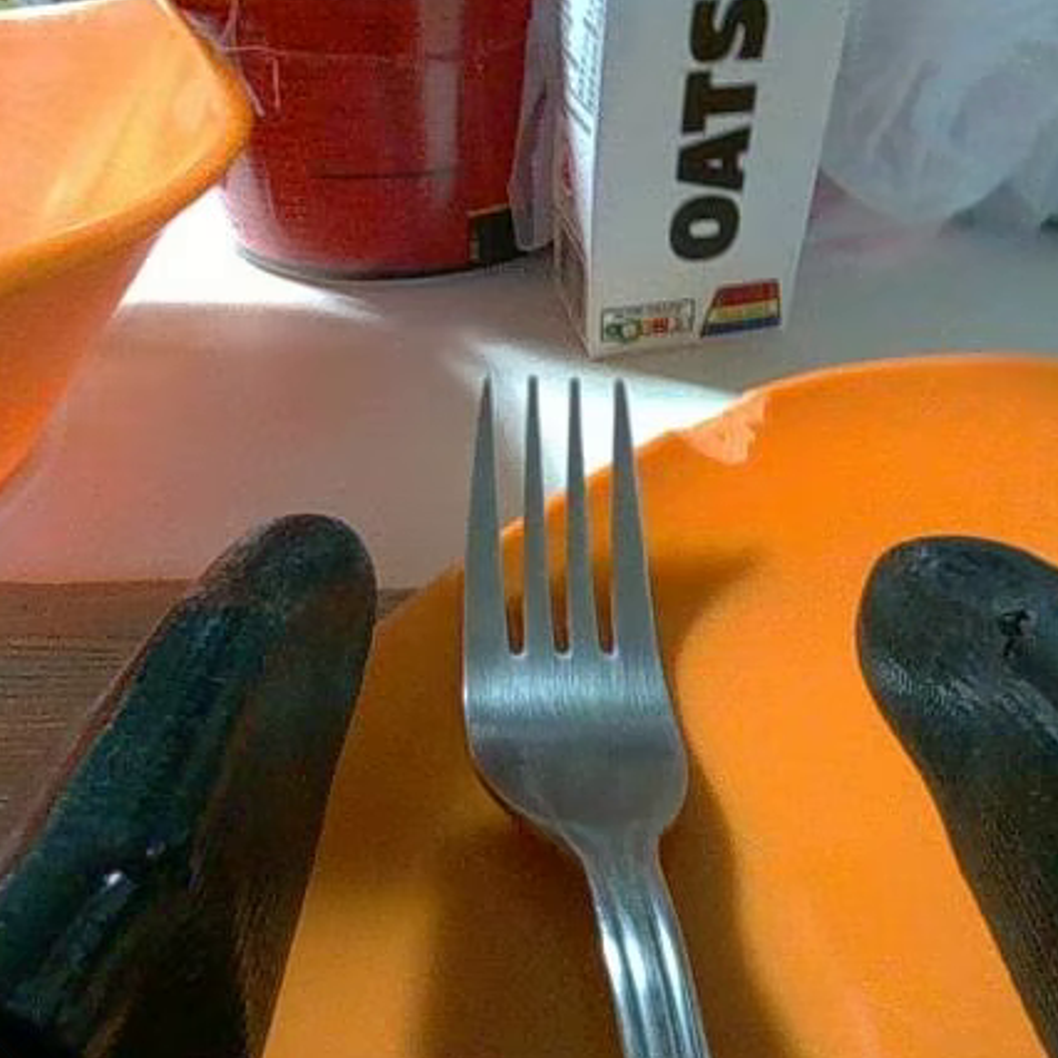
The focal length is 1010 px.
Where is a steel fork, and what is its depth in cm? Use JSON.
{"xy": [569, 714], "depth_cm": 11.8}
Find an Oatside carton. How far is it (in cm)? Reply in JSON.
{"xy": [706, 120], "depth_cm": 18.4}
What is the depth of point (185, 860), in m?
0.06
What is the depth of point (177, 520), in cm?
17.0
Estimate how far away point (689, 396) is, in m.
0.20
